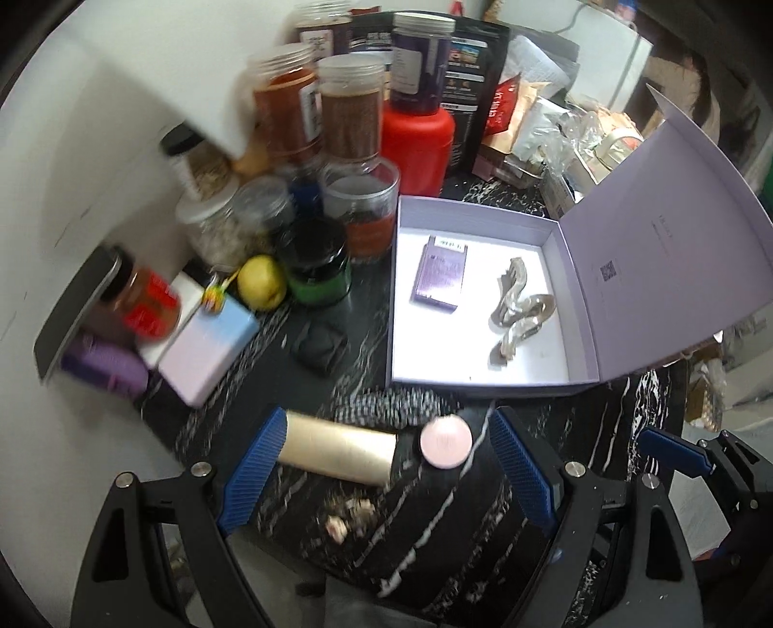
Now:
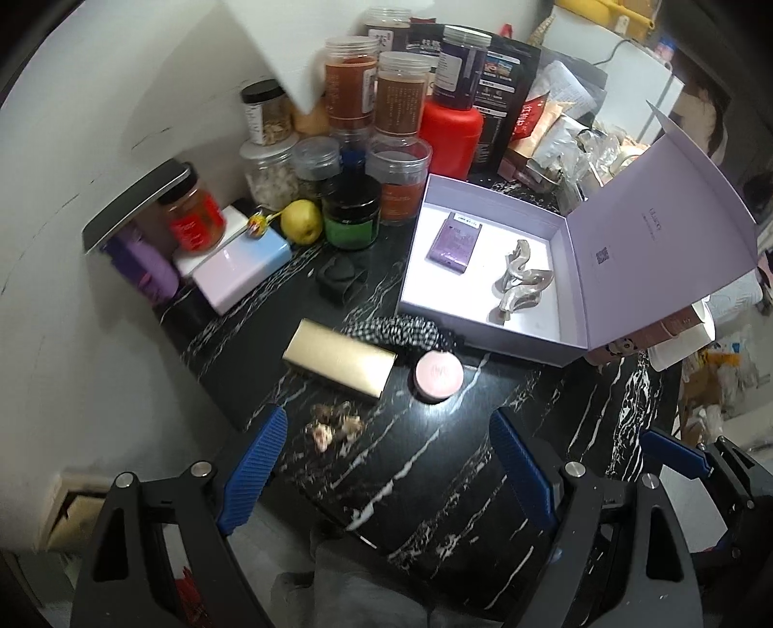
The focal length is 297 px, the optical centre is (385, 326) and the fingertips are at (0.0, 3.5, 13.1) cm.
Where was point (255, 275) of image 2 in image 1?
[223, 360]
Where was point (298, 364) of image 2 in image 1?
[296, 465]
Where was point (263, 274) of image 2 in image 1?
[232, 355]
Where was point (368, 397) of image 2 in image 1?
[375, 482]
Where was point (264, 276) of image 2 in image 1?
[234, 356]
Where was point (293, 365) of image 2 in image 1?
[291, 466]
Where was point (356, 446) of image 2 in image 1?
[372, 525]
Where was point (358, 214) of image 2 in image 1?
[325, 271]
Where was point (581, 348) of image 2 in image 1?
[592, 381]
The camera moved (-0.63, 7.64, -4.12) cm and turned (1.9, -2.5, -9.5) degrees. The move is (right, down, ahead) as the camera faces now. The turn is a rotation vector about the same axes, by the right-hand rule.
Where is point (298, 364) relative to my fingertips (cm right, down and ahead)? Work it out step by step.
In image 1: (296, 465)
Lens distortion: too large to triangulate
Depth ≈ 27.1 cm
Right of the camera ≈ -8.2 cm
Down from the camera ≈ 3.6 cm
From the fingertips = (right, down, depth) - fingertips = (-8.2, 3.6, 27.1) - (0.0, 3.5, 13.1) = (-8.2, 0.1, 14.0) cm
Would closing now pinch that exact spot? no
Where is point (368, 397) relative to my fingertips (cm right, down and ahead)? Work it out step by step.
In image 1: (375, 482)
Lens distortion: too large to triangulate
Depth ≈ 27.6 cm
Right of the camera = (x - centre x) × depth / focal length = (368 - 385) × 27.6 / 297 = -1.6 cm
Down from the camera = (y - centre y) × depth / focal length = (397 - 326) × 27.6 / 297 = 6.6 cm
From the fingertips = (right, down, depth) - fingertips = (-1.6, 6.6, 27.6) - (0.0, 3.5, 13.1) = (-1.6, 3.1, 14.5) cm
Would closing now pinch that exact spot? no
